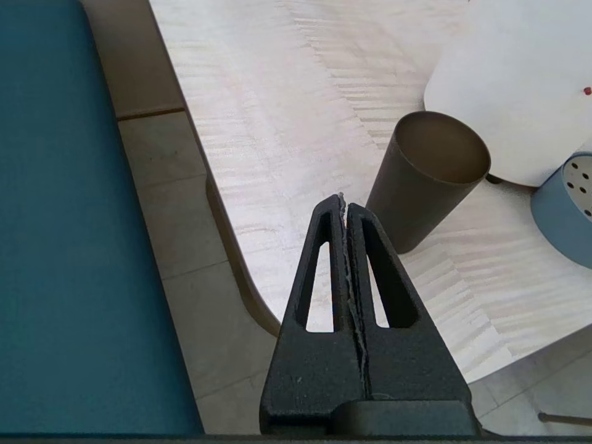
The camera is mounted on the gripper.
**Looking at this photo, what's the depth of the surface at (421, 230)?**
34.0 cm

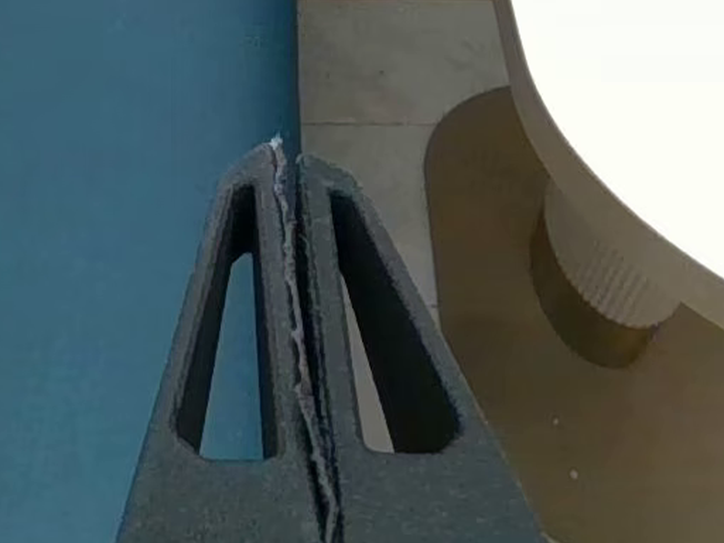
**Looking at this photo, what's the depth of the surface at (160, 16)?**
86.6 cm

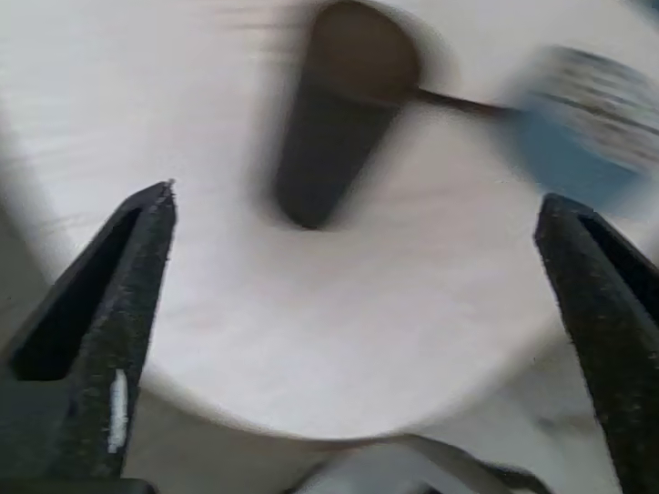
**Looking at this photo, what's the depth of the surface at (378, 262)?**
36.8 cm

